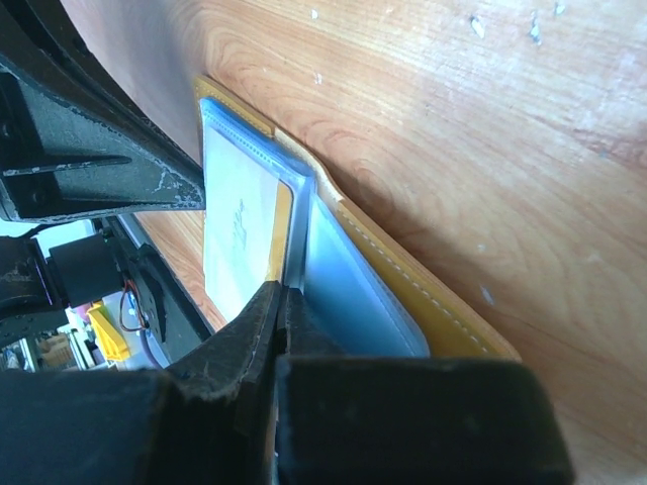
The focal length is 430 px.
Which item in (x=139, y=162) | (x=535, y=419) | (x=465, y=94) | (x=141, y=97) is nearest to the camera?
(x=535, y=419)

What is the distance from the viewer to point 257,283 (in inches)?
6.36

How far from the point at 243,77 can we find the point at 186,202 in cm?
6.0

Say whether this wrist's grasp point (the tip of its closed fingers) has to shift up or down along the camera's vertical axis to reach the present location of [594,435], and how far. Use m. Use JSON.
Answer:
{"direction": "down", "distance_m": 0.021}

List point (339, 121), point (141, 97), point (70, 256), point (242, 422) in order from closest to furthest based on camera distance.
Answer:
point (242, 422) → point (339, 121) → point (141, 97) → point (70, 256)

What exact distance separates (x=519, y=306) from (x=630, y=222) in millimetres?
28

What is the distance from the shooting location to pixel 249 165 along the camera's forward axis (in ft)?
0.471

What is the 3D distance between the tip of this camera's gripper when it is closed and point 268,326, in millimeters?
45

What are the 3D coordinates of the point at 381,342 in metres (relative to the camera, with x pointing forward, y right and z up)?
(0.113, 0.015, -0.026)

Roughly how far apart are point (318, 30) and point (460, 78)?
0.148 feet

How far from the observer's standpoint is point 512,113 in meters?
0.080

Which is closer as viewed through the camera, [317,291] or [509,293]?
[509,293]

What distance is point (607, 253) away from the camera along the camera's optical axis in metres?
0.075

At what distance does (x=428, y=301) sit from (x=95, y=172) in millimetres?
147

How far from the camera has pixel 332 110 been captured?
11.8 cm

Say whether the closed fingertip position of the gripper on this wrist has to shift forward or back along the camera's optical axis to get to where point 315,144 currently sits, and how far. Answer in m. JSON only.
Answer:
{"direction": "back", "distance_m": 0.020}

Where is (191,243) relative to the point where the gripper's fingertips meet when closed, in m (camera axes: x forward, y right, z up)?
(0.108, -0.065, 0.017)

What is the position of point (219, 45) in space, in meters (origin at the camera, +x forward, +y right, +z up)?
(0.154, -0.038, 0.071)

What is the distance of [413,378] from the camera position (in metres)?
0.034

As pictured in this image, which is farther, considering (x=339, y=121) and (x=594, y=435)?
(x=339, y=121)

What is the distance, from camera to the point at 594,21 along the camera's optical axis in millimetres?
66

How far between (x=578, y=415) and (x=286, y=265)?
8.5cm

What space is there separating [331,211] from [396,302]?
32 mm

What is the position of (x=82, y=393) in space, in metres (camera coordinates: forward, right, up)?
(0.032, -0.018, -0.011)

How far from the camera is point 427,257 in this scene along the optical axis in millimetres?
108

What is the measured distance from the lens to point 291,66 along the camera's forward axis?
0.126m

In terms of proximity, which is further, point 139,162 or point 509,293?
point 139,162
